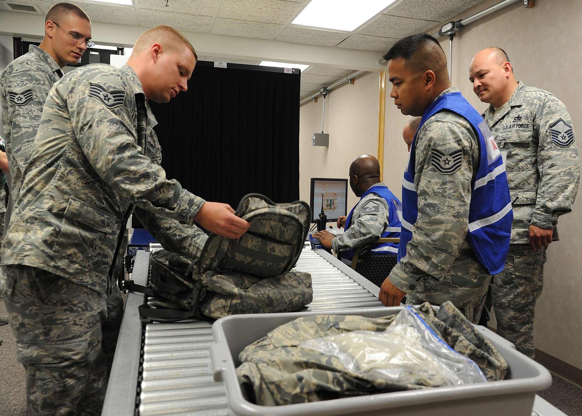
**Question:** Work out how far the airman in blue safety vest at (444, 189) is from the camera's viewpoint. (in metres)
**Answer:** About 1.404 metres from the camera.

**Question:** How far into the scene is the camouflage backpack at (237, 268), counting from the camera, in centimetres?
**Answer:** Roughly 143.3 centimetres from the viewpoint.

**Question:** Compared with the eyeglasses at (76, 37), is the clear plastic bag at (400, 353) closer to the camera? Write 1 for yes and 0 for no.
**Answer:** 1

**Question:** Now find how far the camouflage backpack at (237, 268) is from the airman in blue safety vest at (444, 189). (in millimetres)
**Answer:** That's roughly 565 millimetres.

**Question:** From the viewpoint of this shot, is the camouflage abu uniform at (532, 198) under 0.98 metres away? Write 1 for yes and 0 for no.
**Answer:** 0

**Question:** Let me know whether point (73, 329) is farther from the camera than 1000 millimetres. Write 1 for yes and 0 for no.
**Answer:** 1

